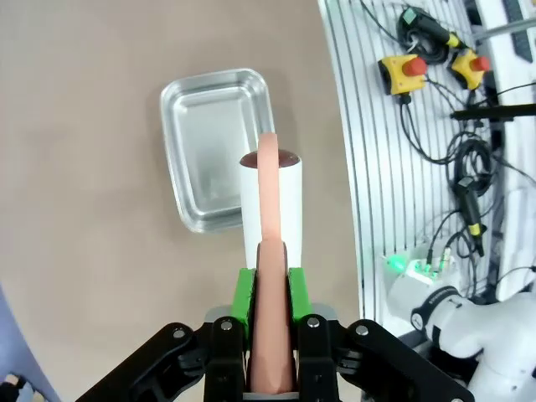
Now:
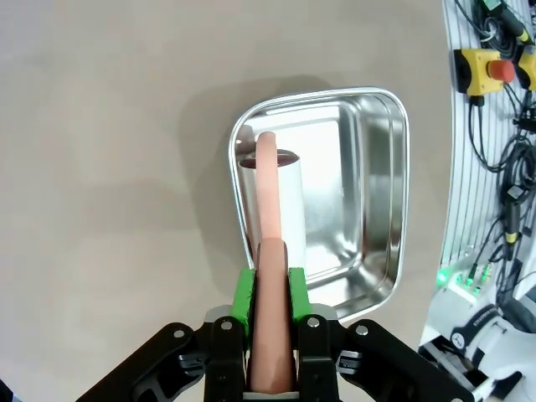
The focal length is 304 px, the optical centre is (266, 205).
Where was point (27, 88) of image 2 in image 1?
[69, 84]
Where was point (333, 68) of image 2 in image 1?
[235, 70]
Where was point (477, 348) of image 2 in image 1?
[434, 326]
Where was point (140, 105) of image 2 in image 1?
[128, 94]
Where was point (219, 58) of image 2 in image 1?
[169, 69]
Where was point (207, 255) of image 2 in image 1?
[159, 182]
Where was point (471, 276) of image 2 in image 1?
[428, 262]
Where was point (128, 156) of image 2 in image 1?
[119, 120]
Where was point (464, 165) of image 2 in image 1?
[402, 159]
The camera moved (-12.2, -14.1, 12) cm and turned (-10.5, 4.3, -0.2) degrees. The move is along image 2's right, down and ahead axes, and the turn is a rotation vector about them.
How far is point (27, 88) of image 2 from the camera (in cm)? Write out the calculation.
Same point in image 1: (69, 84)
Lens distortion: too large to triangulate
Depth by eye ~ 16.0 cm
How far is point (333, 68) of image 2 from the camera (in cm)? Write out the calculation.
Same point in image 1: (235, 70)
Lens distortion: too large to triangulate
Depth by eye ~ 22.0 cm
